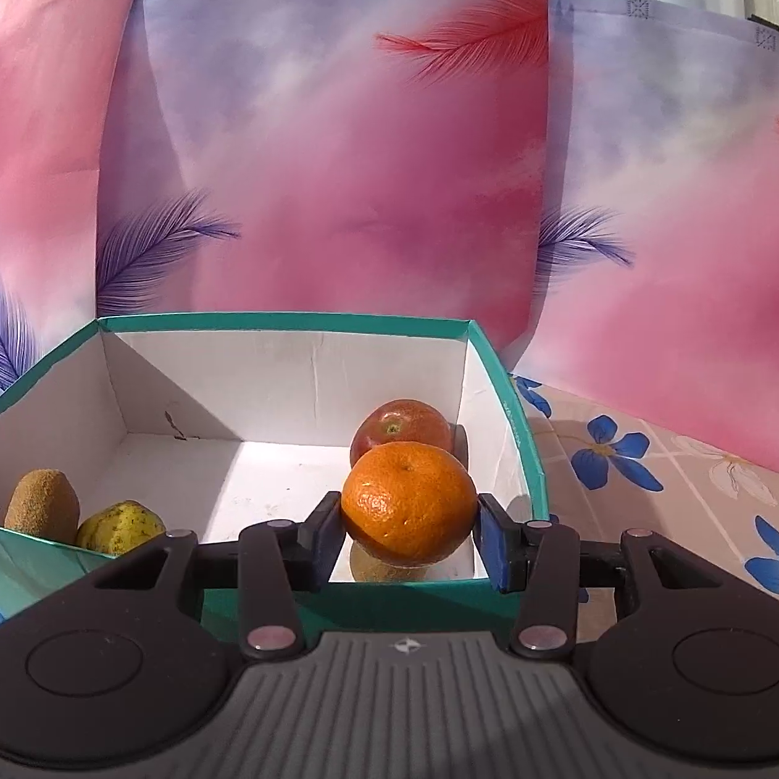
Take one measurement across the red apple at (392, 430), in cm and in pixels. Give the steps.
Real size ~ 6.2 cm
Endpoints: (354, 436), (448, 422)
Apparent size = sqrt((448 - 354)**2 + (436 - 422)**2) = 95 px
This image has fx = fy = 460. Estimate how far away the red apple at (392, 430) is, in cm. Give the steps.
Distance from the camera = focal length * real size / apparent size = 460 * 6.2 / 95 = 30.0 cm
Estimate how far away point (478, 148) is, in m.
0.347
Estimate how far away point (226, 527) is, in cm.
27.1
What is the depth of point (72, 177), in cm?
28.5
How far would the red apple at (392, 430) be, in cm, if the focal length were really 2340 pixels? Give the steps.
Distance from the camera = focal length * real size / apparent size = 2340 * 6.2 / 95 = 152.7 cm
